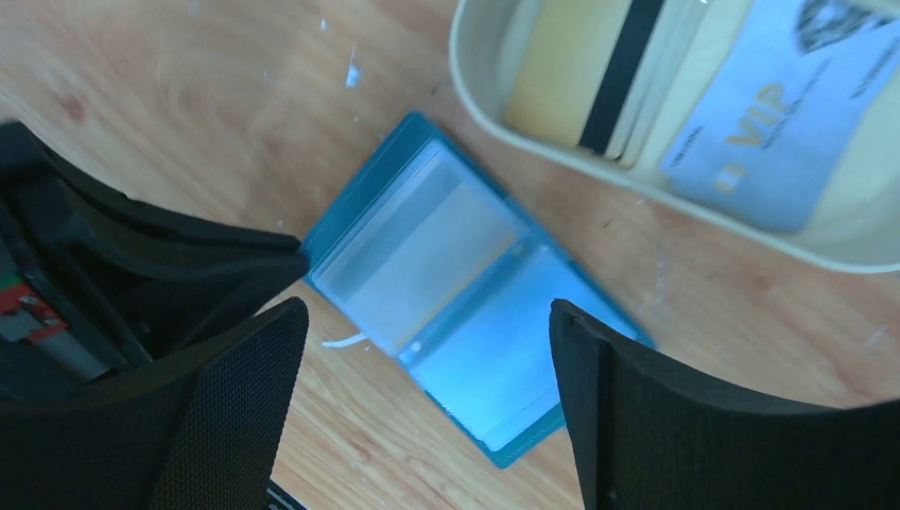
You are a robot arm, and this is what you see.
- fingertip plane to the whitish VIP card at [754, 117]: 79 mm
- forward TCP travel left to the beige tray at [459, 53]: 88 mm
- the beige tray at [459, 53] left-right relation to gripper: right
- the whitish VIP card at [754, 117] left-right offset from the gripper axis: right: 131 mm
